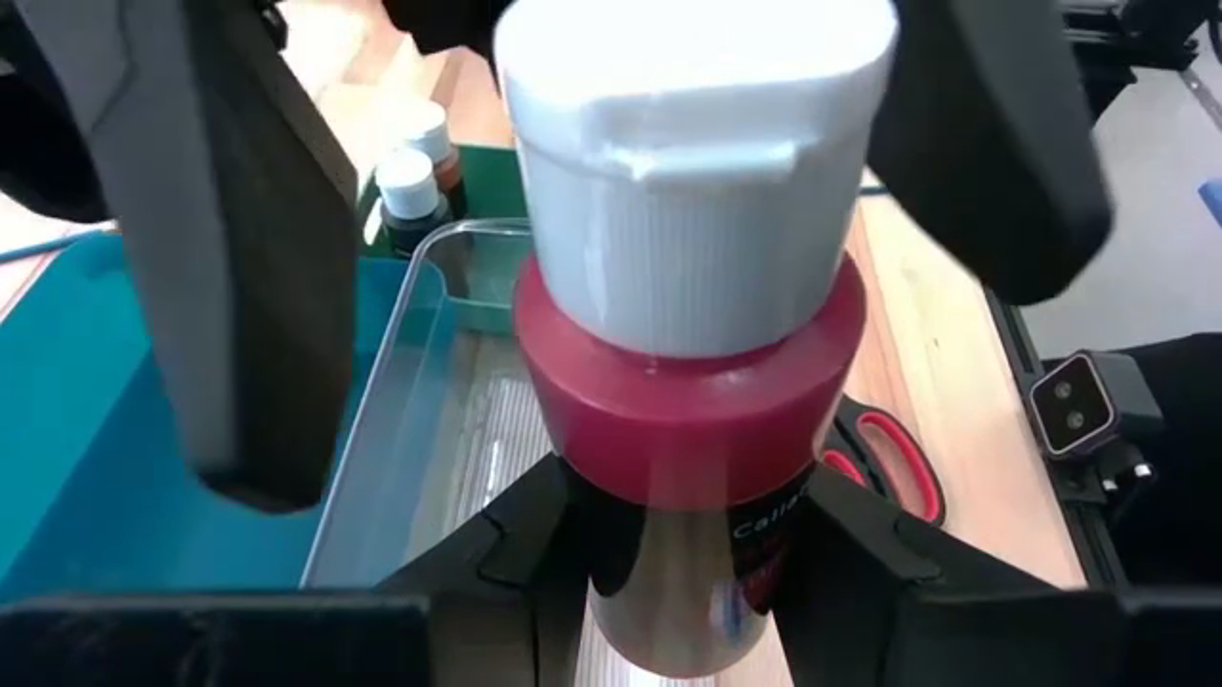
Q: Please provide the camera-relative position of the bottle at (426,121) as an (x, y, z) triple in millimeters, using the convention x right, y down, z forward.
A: (-96, -116, 313)
